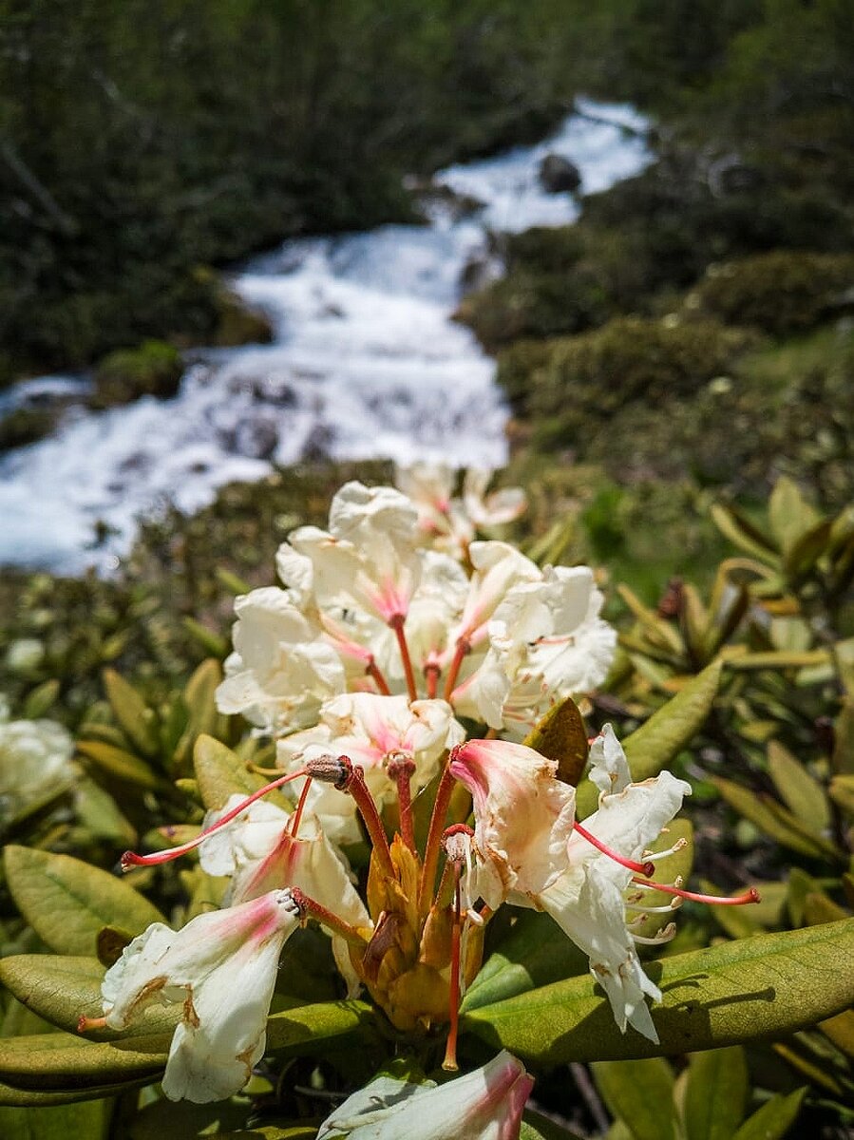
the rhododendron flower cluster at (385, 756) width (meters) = 0.12
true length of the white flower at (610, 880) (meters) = 0.05
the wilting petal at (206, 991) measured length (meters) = 0.04
